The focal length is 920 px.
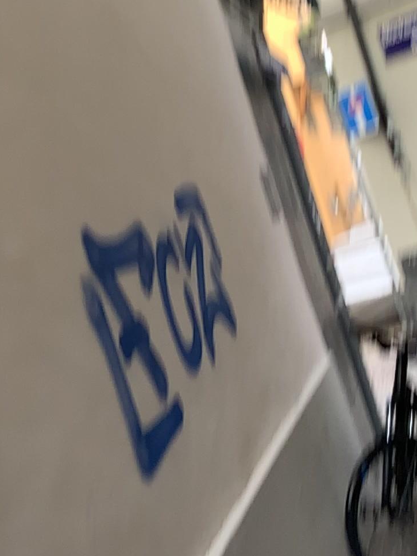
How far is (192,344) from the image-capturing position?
2.86 metres

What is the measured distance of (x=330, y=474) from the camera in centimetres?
421

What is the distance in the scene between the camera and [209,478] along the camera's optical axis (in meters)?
2.63

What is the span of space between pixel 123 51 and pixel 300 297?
2.17 m

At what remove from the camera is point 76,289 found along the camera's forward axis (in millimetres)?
2075

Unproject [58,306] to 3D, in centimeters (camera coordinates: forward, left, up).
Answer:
(195, 32, -6)

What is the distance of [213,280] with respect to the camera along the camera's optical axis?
3409 millimetres

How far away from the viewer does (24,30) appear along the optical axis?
220cm

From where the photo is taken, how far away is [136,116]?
3.00 metres

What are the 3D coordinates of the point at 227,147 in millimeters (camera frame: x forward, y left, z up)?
(4223, -85, 602)

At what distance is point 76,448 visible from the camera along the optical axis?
1826mm

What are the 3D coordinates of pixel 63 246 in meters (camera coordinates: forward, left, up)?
(2.07, 0.33, 0.07)

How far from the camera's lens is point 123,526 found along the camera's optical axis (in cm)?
194
